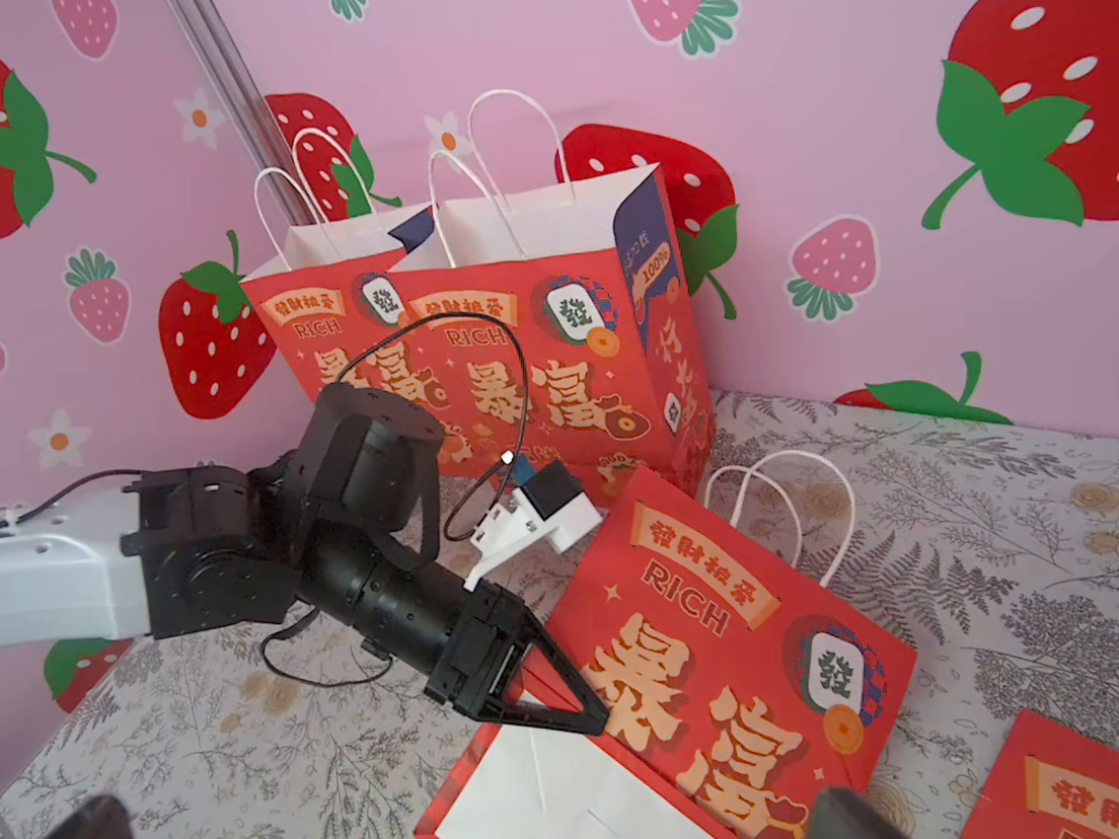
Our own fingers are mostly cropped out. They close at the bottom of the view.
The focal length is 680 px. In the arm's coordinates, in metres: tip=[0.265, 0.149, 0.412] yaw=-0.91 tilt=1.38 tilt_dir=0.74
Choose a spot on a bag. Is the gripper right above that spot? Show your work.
Bag: at (561, 259)
Spot straight below the gripper: below the picture
Error right in the picture ≈ 0.020 m
Error up in the picture ≈ 0.418 m
Picture right, in the arm's axes = (cos(yaw), sin(yaw)) = (cos(-0.91), sin(-0.91)) = (0.614, -0.790)
Picture up, in the arm's axes = (-sin(yaw), cos(yaw)) = (0.790, 0.614)
Move = error right × picture right + error up × picture up = 0.020 × (0.614, -0.790) + 0.418 × (0.790, 0.614) = (0.343, 0.241) m
Goal = tip + move = (0.265, 0.149) + (0.343, 0.241) = (0.608, 0.390) m
Distance to move = √(0.343² + 0.241²) = 0.419 m
Lined up (within 0.02 m)? 0.419 ≥ 0.02, so no
